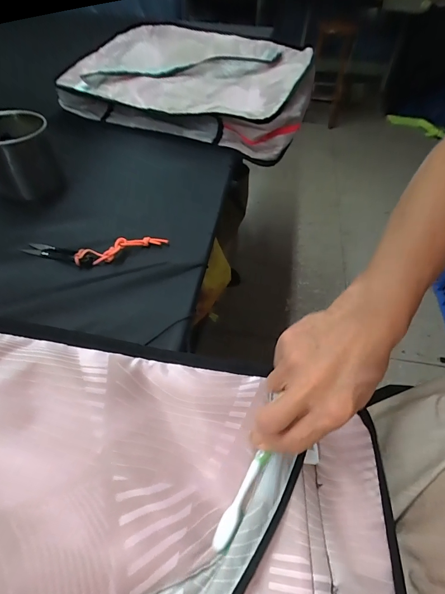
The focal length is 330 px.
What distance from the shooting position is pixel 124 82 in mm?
663

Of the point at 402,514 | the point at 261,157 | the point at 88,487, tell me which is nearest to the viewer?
the point at 88,487

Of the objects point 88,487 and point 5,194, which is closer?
point 88,487

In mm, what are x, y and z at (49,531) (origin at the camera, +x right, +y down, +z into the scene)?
(-115, 156, 219)

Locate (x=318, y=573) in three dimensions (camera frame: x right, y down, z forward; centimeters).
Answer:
(7.2, 20.6, 24.2)

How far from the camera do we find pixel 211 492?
0.866ft

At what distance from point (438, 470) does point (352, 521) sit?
0.287 ft

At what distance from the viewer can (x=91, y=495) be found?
0.24 meters

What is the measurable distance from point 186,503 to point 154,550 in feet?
0.12

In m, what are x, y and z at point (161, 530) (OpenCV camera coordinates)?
(-0.045, 0.174, 0.244)

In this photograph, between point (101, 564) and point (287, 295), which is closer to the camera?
point (101, 564)

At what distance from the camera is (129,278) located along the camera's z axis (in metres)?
0.42

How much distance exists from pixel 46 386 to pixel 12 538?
0.10m

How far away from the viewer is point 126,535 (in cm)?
23.5

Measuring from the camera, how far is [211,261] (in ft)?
2.26

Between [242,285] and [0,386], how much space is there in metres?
1.09

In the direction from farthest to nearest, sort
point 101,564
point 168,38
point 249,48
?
1. point 168,38
2. point 249,48
3. point 101,564

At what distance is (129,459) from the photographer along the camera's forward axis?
0.25 metres

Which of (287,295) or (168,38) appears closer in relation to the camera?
(168,38)

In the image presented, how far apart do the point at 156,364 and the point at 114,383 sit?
0.04 meters

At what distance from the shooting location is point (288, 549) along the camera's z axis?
9.79 inches

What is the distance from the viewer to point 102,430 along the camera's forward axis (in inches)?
9.86

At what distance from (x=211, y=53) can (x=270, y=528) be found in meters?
0.98
